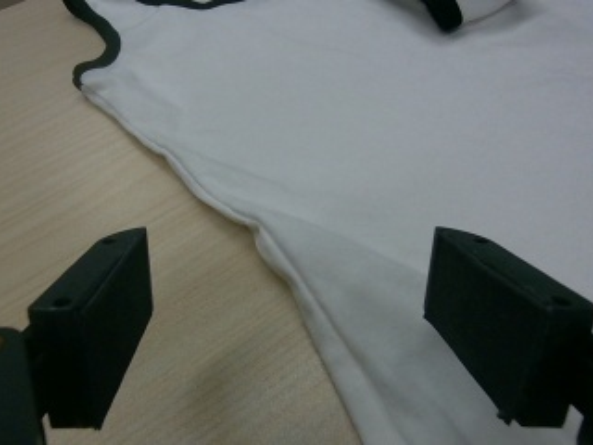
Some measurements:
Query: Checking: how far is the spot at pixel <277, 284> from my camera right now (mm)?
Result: 136
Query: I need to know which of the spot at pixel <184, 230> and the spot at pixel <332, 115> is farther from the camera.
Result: spot at pixel <332, 115>
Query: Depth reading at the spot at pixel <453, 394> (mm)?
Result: 109
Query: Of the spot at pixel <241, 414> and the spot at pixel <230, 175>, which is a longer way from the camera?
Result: spot at pixel <230, 175>
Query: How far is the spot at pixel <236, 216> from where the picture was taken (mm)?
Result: 156
